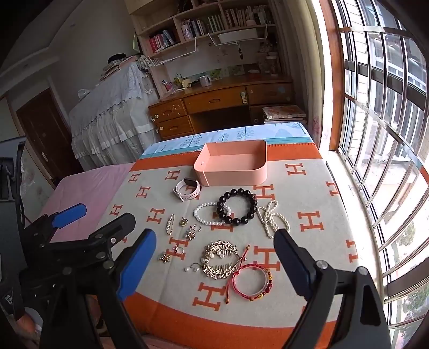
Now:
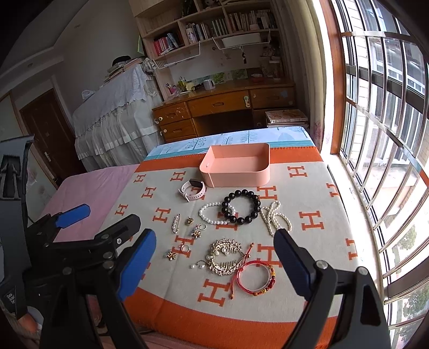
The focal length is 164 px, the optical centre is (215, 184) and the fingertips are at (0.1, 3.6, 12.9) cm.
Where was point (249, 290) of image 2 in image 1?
[245, 294]
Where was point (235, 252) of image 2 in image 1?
[231, 254]
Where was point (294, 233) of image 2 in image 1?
[293, 234]
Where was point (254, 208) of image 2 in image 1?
[251, 208]
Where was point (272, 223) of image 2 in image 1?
[269, 224]
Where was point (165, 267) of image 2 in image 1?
[159, 270]
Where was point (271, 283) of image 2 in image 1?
[268, 287]
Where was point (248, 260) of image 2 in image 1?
[245, 263]
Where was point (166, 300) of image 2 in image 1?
[160, 303]
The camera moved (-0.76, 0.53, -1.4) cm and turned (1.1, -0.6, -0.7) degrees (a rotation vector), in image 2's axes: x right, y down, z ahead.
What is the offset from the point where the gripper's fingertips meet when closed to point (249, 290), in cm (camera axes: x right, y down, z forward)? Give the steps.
Match in image 1: (245, 294)
Lens distortion: too large to triangulate
Depth ≈ 21.8 cm
Right of the camera ≈ 5.4 cm
Down from the camera ≈ 16.7 cm
Offset = (right, down, depth) - fingertips = (5.4, 16.7, 21.8) - (0.1, 3.6, 12.9) = (5.3, 13.1, 8.9) cm
Would closing now pinch that exact spot? no
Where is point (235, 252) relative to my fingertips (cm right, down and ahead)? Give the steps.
Match in image 1: (231, 254)
Lens distortion: small
Corrected for the turn = (231, 254) rotated by (-1.1, 0.6, 0.7) degrees = (232, 258)
Parallax in y = 258 - 252 = 6 px, too small to triangulate
Depth ≈ 28.1 cm
Right of the camera ≈ 3.7 cm
Down from the camera ≈ 12.3 cm
Offset = (right, down, depth) - fingertips = (3.7, 12.3, 28.1) - (0.1, 3.6, 12.9) = (3.6, 8.7, 15.2) cm
Would closing now pinch that exact spot? no
